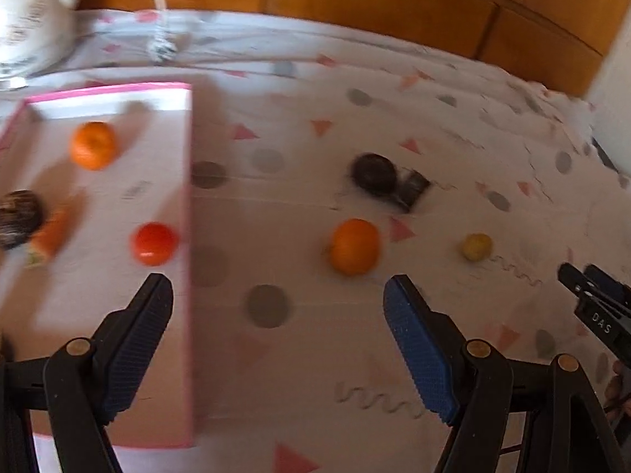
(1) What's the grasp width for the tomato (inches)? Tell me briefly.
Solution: Approximately 1.1 inches.
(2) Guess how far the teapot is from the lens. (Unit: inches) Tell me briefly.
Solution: Estimated at 11.2 inches.
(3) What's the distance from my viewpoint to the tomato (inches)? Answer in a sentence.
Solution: Its depth is about 7.8 inches.
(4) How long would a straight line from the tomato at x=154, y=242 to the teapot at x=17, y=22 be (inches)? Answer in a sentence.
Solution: I get 13.5 inches.
